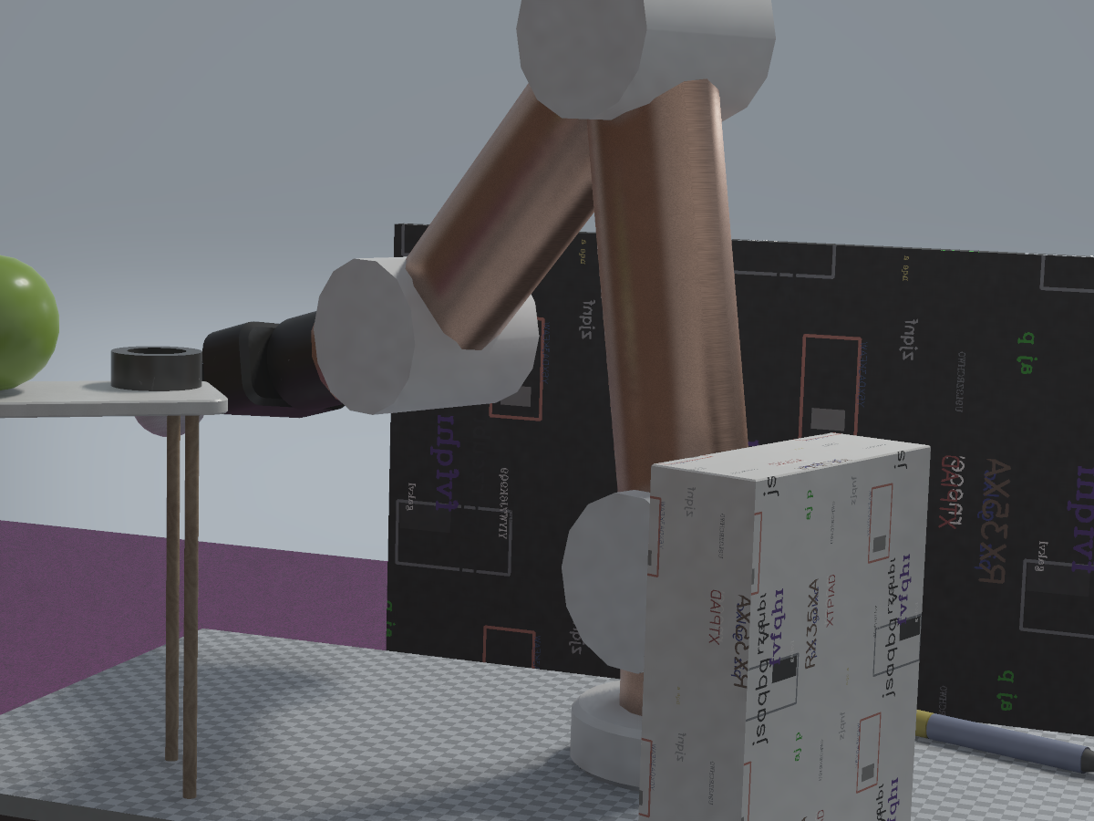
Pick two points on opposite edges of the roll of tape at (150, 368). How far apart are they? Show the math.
Physical size ≈ 4.8 cm
Edges: (111, 368), (201, 368)
Apparent size = 201 - 111 = 90 px
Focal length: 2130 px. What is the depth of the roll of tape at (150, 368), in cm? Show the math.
Depth = focal length * physical size / apparent size = 2130 * 4.8 / 90 = 113.6 cm
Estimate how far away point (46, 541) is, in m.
6.432
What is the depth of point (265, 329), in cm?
146.0
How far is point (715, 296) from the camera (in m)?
1.185
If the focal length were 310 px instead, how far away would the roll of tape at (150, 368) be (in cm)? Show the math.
Depth = focal length * physical size / apparent size = 310 * 4.8 / 90 = 16.5 cm
